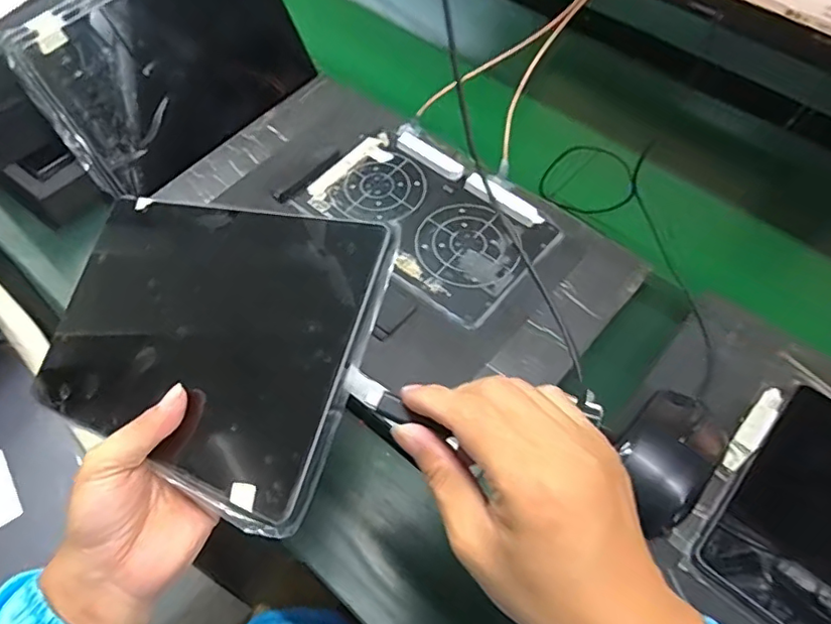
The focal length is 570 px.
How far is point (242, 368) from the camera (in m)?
0.36
